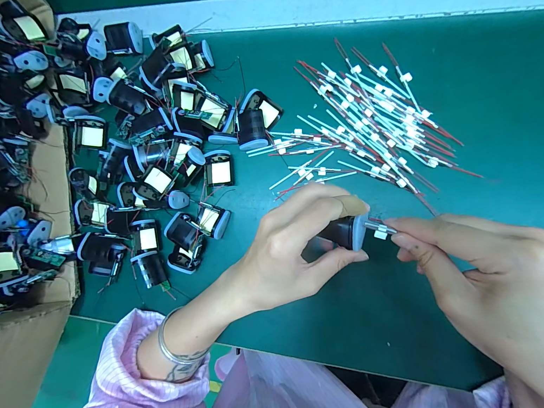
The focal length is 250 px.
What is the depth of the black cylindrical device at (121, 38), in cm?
34.6
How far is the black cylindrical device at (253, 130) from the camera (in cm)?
29.6
